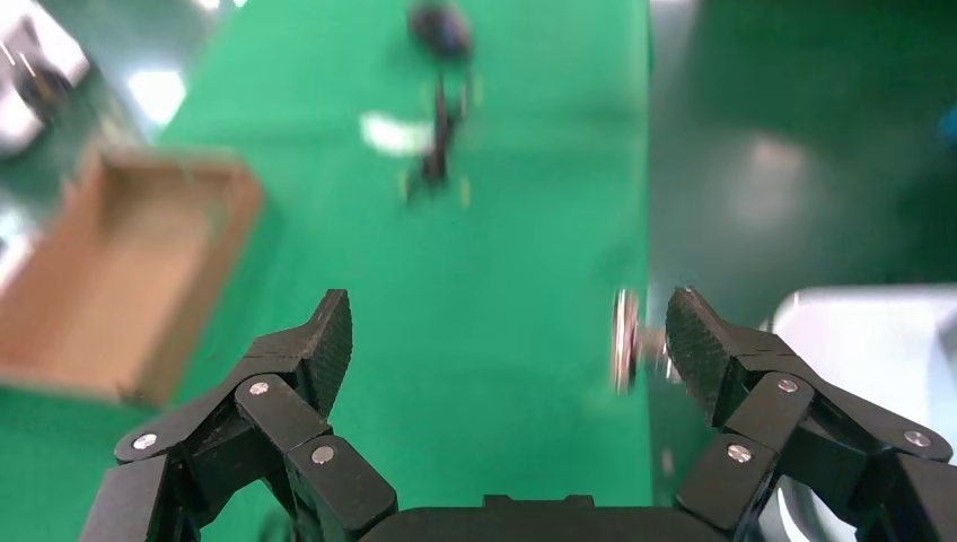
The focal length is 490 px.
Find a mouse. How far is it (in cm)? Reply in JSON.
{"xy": [440, 28], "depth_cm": 58.5}
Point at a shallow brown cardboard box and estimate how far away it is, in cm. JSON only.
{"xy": [107, 302], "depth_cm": 47.5}
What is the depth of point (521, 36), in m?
0.604
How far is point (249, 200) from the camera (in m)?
0.496
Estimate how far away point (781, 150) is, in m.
0.495
